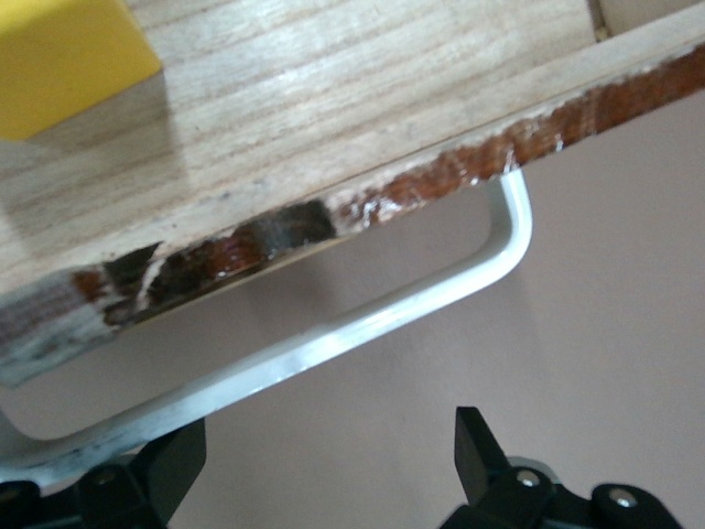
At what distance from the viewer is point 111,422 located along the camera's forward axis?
0.13 metres

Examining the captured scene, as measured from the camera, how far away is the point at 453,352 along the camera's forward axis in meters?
0.28

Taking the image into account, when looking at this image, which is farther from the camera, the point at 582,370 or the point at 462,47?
the point at 582,370

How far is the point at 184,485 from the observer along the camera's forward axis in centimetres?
13.7

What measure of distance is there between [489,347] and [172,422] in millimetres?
213

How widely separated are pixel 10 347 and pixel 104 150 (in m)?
0.10

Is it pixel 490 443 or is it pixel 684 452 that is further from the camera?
pixel 684 452

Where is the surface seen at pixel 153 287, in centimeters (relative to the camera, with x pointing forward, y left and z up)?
(10.0, 4.8, -0.4)

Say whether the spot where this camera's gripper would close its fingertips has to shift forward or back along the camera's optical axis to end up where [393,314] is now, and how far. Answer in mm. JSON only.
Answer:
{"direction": "back", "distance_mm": 24}

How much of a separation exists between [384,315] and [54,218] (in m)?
0.14

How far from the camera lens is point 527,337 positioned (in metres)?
0.29

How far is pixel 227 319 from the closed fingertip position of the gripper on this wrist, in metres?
0.12

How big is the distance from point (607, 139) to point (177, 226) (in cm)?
29.6

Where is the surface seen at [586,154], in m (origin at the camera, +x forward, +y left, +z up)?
(0.287, -0.156, 0.078)

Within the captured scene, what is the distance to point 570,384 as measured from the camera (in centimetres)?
29.8

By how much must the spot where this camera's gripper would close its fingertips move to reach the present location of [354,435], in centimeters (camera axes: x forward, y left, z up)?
(10.9, -0.9, -4.5)

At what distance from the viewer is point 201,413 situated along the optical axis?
0.13 metres

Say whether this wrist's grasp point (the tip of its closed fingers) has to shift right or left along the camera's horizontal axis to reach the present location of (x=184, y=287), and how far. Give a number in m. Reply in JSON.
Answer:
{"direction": "left", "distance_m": 0.030}

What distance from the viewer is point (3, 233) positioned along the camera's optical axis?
0.17 metres

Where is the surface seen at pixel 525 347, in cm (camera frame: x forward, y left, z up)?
(29.0, -11.6, -5.3)

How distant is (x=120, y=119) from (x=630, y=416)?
36.8 cm

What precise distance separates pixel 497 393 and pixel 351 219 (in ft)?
0.75

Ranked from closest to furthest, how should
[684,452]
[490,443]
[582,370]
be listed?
1. [490,443]
2. [582,370]
3. [684,452]

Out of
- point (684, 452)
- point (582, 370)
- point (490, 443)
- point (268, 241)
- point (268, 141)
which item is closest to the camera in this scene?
point (268, 241)

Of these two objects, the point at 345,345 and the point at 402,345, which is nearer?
the point at 345,345

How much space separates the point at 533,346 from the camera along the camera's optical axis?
291mm

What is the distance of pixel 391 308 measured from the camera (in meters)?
0.14
